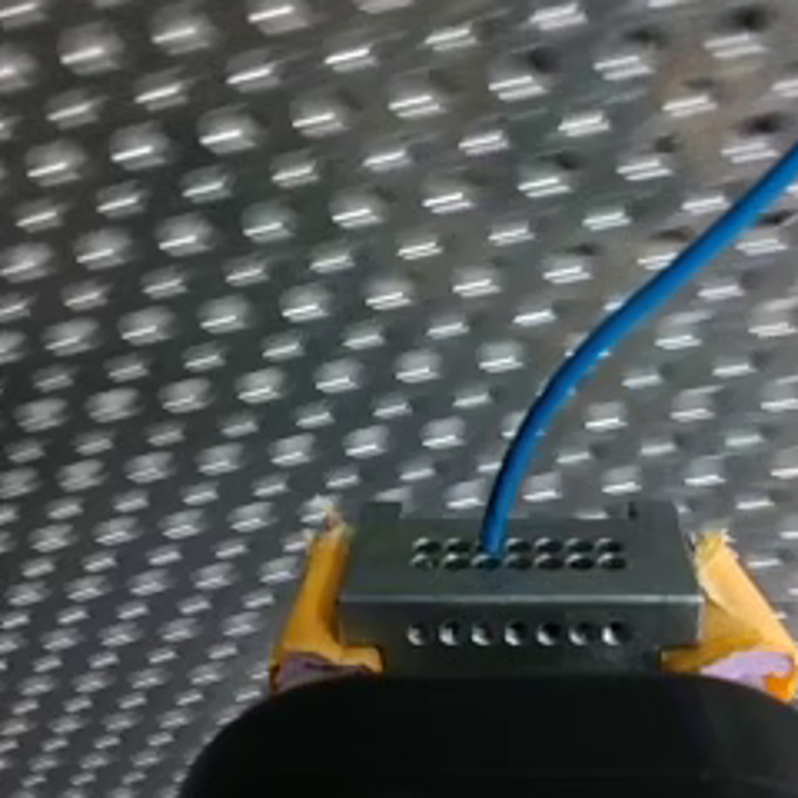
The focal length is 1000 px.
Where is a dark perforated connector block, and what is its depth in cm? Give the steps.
Pixel: (580, 603)
Edges: (343, 591), (696, 586)
Size in the image = √((696 − 343)² + (591 − 586)²) = 353 px
Real size ≈ 4.0 cm
Depth = focal length × real size ÷ size in the image = 1000 × 4.0 ÷ 353 = 11.3 cm
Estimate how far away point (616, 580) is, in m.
0.12
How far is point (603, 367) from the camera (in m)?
0.23
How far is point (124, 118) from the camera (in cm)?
20.1
